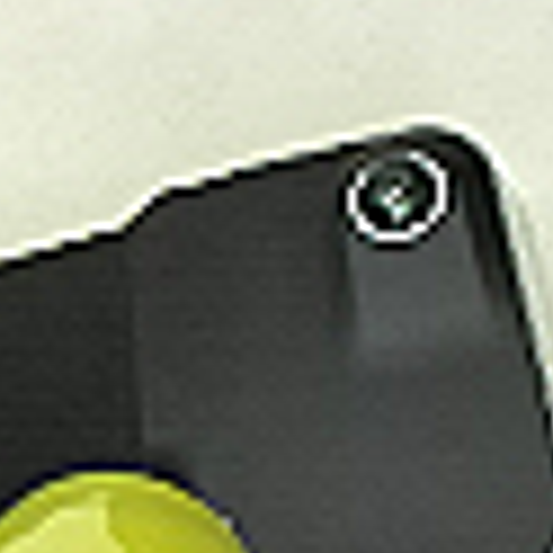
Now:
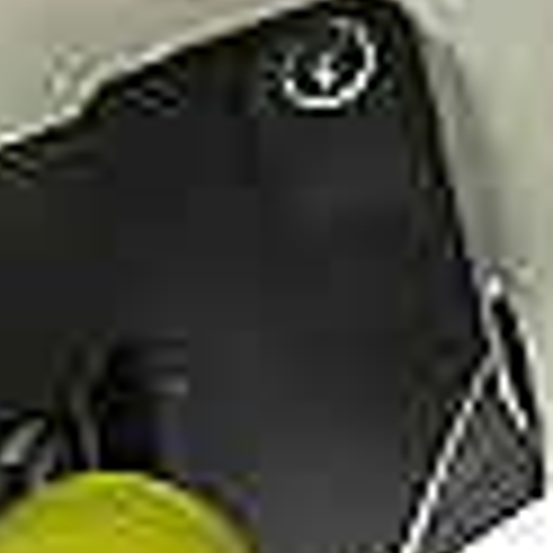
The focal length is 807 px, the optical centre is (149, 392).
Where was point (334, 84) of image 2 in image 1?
[405, 218]
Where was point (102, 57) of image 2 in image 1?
[155, 171]
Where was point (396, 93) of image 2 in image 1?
[471, 233]
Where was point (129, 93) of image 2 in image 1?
[182, 208]
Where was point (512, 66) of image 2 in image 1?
out of view
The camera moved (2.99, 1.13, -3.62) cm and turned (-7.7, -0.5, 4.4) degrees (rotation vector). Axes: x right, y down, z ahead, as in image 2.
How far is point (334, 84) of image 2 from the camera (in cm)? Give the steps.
Same point in image 1: (405, 218)
Lens distortion: small
Corrected for the turn = (405, 218) rotated by (7.7, 0.5, -4.4) degrees = (404, 79)
Parallax in x = 404 − 334 = 70 px
Pixels from centre = 404 − 149 = 255 px
Depth = (focal length × move right − pixels from centre × move ahead) / parallax = (807 × 2.99 − 255 × (-3.62)) / 70 = (2412.93 − (-923.1)) / 70 = 3336.03 / 70 = 47.7 cm
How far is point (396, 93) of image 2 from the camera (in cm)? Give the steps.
Same point in image 1: (471, 233)
Lens distortion: small
Corrected for the turn = (471, 233) rotated by (7.7, 0.5, -4.4) degrees = (474, 90)
Parallax in x = 474 − 396 = 78 px
Pixels from centre = 474 − 149 = 325 px
Depth = (focal length × move right − pixels from centre × move ahead) / parallax = (807 × 2.99 − 325 × (-3.62)) / 78 = (2412.93 − (-1176.5)) / 78 = 3589.43 / 78 = 46.0 cm
